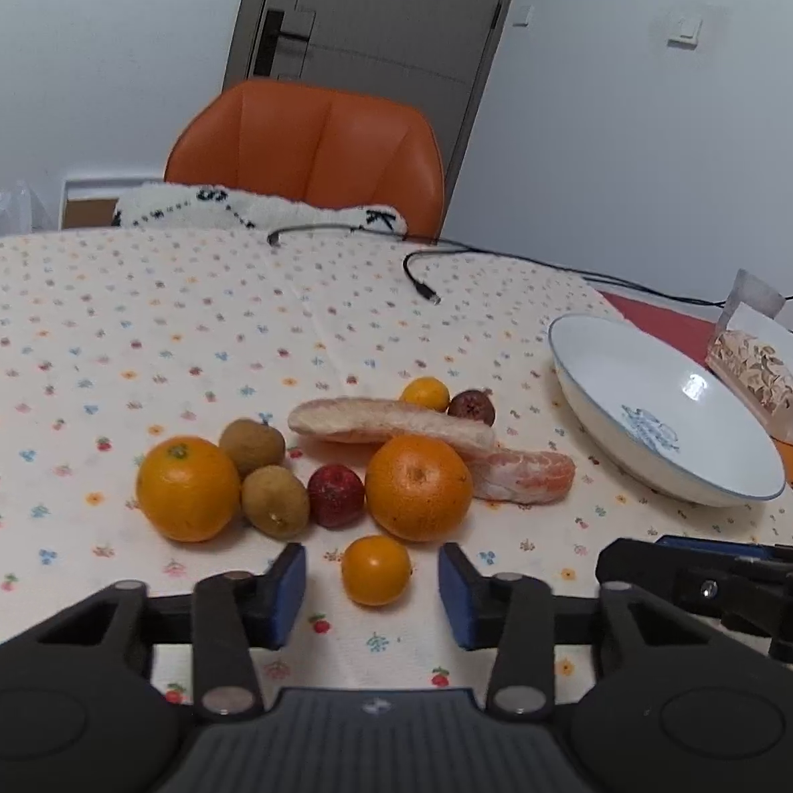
Q1. Which is closer: the small orange located at x=375, y=569, the orange chair located at x=307, y=157?
A1. The small orange.

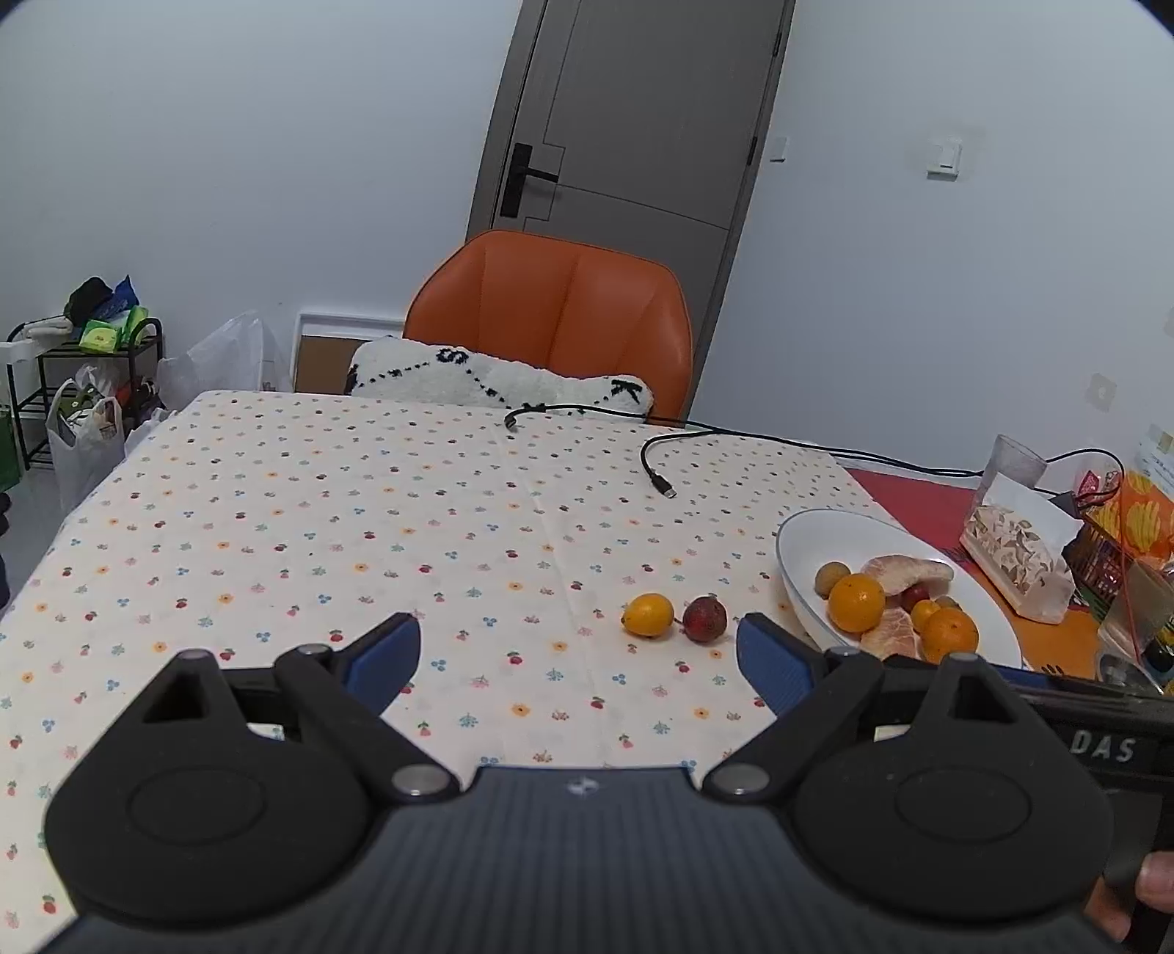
Q2. Which is closer: the tissue box located at x=1023, y=564, the dark red fruit located at x=704, y=619?
A2. The dark red fruit.

